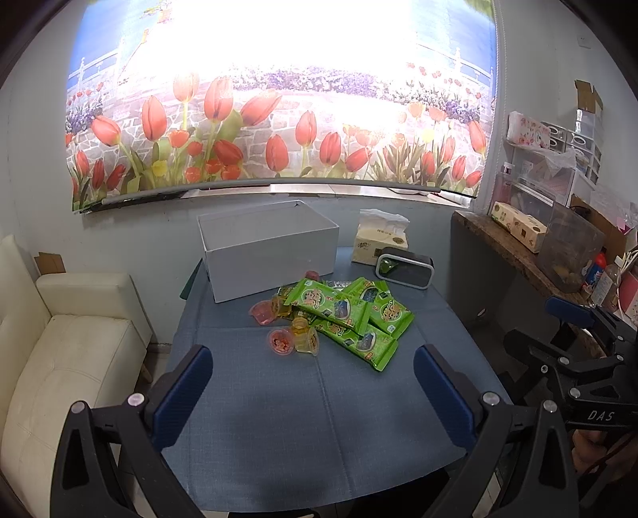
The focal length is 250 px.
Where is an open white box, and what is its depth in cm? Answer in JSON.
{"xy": [267, 249], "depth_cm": 46.4}
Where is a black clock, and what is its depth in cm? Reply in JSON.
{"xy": [405, 267], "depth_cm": 54.6}
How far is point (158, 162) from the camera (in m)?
0.524
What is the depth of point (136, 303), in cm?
78.3
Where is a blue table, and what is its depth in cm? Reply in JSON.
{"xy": [279, 418], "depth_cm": 29.1}
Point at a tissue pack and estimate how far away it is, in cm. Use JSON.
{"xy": [381, 239], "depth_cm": 59.0}
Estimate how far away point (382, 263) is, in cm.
56.5
